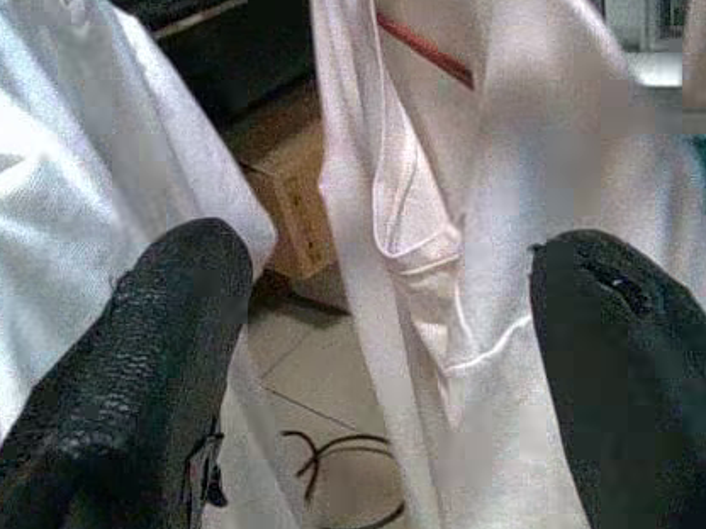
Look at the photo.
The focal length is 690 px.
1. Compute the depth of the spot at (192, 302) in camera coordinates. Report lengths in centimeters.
Approximately 7.8 cm.
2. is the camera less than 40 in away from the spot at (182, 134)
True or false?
true
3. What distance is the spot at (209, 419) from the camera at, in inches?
Close to 3.3 in.
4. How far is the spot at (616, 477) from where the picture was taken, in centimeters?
Roughly 7.8 cm from the viewpoint.
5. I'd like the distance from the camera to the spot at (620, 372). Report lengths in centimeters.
Estimated at 7.7 cm.
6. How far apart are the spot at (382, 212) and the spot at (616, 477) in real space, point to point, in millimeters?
Roughly 334 mm.
